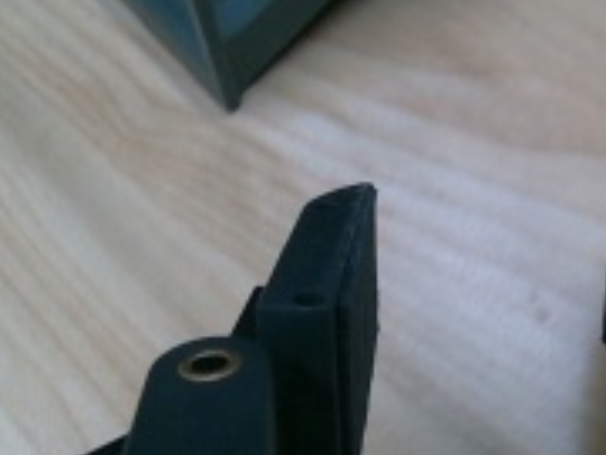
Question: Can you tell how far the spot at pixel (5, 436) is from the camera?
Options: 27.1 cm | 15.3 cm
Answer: 15.3 cm

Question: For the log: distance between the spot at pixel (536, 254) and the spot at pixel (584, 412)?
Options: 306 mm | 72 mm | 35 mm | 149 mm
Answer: 35 mm

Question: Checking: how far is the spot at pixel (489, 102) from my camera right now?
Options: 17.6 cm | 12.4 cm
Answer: 17.6 cm

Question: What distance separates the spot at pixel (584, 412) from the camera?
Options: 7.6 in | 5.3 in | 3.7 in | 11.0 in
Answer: 5.3 in

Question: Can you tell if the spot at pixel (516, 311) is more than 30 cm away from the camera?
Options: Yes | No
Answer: No

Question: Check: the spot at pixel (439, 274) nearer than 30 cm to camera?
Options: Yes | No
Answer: Yes

